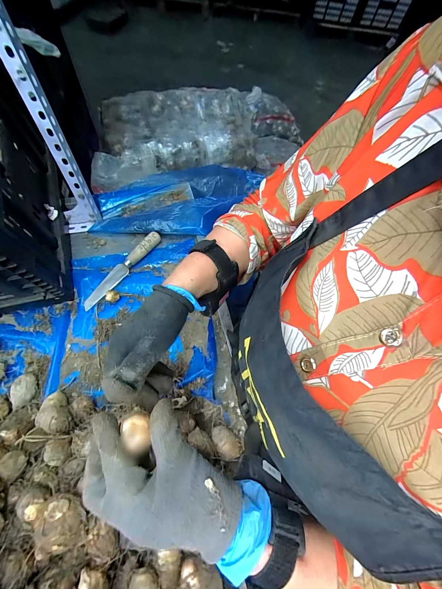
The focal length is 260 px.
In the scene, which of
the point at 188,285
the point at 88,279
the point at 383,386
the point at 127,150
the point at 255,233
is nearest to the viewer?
the point at 383,386

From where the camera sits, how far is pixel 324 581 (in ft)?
0.655

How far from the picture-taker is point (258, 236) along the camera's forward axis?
0.321 metres

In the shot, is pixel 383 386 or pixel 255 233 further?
pixel 255 233

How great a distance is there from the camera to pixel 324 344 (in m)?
0.189

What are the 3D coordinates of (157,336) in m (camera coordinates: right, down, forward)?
(-0.062, 0.041, 0.253)

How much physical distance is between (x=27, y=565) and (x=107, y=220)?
0.551m

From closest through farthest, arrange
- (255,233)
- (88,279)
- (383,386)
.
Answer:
(383,386) < (255,233) < (88,279)

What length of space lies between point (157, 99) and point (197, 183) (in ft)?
2.082

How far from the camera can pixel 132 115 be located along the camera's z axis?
3.412 feet

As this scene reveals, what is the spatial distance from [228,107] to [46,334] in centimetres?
106.6

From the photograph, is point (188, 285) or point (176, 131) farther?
point (176, 131)

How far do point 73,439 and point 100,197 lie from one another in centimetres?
49.9

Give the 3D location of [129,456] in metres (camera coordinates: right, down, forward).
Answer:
(-0.074, 0.133, 0.212)

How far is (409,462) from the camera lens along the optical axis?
0.475 ft

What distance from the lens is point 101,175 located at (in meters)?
0.909

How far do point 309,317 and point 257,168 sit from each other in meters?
1.157

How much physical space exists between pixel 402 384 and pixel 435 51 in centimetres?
18.8

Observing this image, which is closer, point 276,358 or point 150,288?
point 276,358

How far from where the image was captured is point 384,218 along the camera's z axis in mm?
161

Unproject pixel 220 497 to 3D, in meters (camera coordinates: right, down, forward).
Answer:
(-0.001, 0.161, 0.206)

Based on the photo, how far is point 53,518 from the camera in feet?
0.892

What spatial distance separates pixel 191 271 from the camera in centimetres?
29.1
